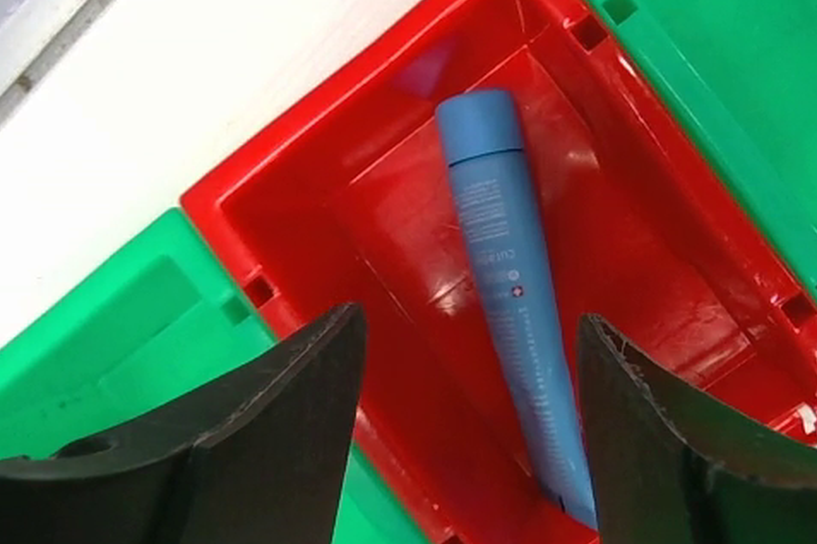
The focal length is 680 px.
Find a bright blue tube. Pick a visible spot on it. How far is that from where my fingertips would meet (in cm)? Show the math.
Where the fingertips would meet: at (467, 326), depth ≈ 14.9 cm
Bright blue tube: at (480, 125), depth ≈ 22.3 cm
Forward = object depth - fingertip depth = 22.3 - 14.9 = 7.4 cm
Right of the fingertips ≈ 0.2 cm
Down from the fingertips ≈ -5.8 cm
Distance = √(forward² + right² + down²) = √(7.4² + 0.2² + (-5.8)²) = 9.4 cm
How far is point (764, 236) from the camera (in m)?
0.171
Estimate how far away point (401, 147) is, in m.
0.253
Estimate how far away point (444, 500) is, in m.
0.187
